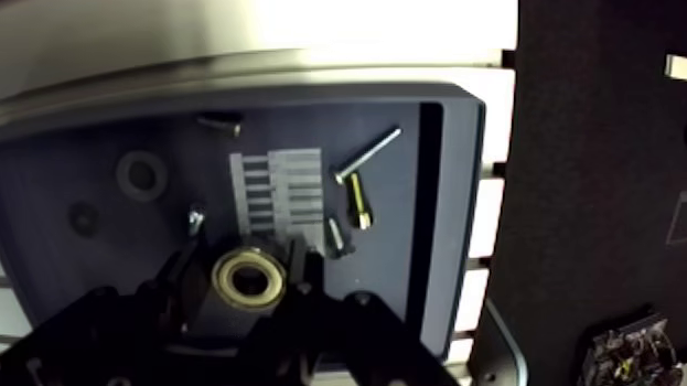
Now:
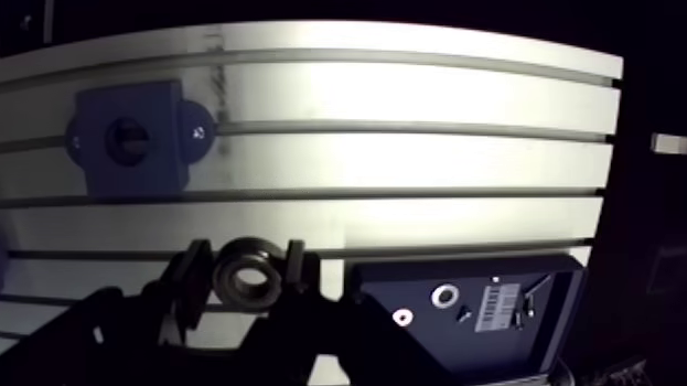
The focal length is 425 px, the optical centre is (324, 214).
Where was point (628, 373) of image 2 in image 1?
[646, 334]
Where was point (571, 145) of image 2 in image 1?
out of view
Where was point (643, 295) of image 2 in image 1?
[663, 245]
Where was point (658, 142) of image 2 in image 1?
[674, 65]
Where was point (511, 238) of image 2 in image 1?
[273, 41]
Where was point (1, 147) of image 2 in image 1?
out of view
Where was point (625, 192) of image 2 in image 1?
[638, 122]
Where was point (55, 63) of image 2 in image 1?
out of view
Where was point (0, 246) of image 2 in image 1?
out of view
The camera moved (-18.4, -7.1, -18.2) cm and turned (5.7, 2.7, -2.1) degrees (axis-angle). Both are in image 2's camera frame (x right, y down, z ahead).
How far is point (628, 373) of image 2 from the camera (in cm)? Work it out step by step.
Same point in image 1: (646, 334)
Lens distortion: too large to triangulate
Depth by eye ≈ 168.0 cm
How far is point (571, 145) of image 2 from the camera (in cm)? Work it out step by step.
Same point in image 1: out of view, so can't triangulate
Depth by eye ≈ 30.6 cm
